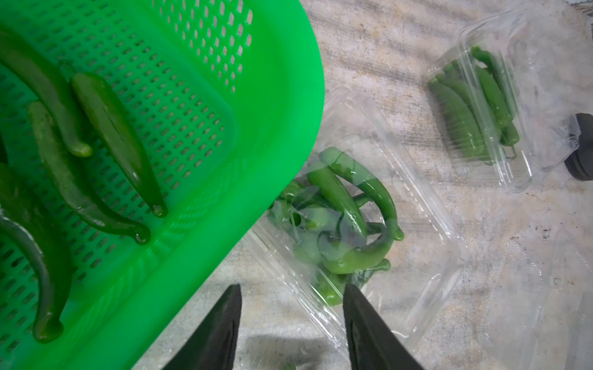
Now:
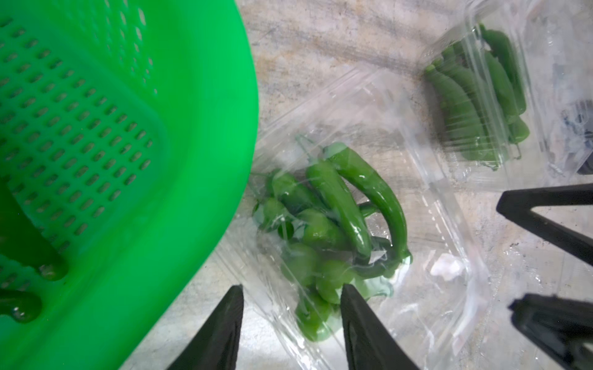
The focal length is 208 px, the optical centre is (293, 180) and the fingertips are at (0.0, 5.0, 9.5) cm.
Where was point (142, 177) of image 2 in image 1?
[216, 152]
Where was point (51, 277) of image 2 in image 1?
[160, 214]
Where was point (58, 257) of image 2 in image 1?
[162, 202]
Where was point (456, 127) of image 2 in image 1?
[456, 128]
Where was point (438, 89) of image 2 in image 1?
[440, 98]
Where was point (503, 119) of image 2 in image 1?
[494, 123]
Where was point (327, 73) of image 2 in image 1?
[350, 82]
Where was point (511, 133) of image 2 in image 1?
[505, 136]
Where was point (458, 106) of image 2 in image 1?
[457, 111]
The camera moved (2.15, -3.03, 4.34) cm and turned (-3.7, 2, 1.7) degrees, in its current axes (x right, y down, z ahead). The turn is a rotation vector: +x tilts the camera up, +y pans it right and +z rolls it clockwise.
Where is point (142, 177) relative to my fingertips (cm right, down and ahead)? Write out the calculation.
In image 1: (216, 152)
Lens distortion: small
Corrected for the turn = (216, 152) rotated by (3.7, -2, -1.7) degrees = (206, 140)
Shift in x = 206 - 142 = 64 px
Pixels from centre = 206 - 293 = -87 px
Depth = (focal length * move right - pixels from centre * move ahead) / shift = (208 * 2.15 - (-87) * 4.34) / 64 = (447.2 - (-377.58)) / 64 = 824.78 / 64 = 12.9 cm
Right of the camera = (x - centre x) * depth / focal length = (142 - 293) * 12.9 / 208 = -9.4 cm
Down from the camera = (y - centre y) * depth / focal length = (177 - 180) * 12.9 / 208 = -0.2 cm
From the fingertips = (right, down, depth) - fingertips = (-9.4, -0.2, 12.9) - (0.0, 5.0, 9.5) = (-9.4, -5.2, 3.4) cm
Would closing now pinch that exact spot? no
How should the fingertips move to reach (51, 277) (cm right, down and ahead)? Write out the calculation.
In image 1: (160, 214)
Lens distortion: small
Corrected for the turn = (160, 214) rotated by (3.7, -2, -1.7) degrees = (152, 205)
Shift in x = 152 - 51 = 101 px
Pixels from centre = 152 - 293 = -141 px
Depth = (focal length * move right - pixels from centre * move ahead) / shift = (208 * 2.15 - (-141) * 4.34) / 101 = (447.2 - (-611.94)) / 101 = 1059.14 / 101 = 10.5 cm
Right of the camera ~ -12.3 cm
Down from the camera ~ 4.6 cm
From the fingertips = (right, down, depth) - fingertips = (-12.3, 4.6, 10.5) - (0.0, 5.0, 9.5) = (-12.3, -0.4, 1.0) cm
Would closing now pinch that exact spot? no
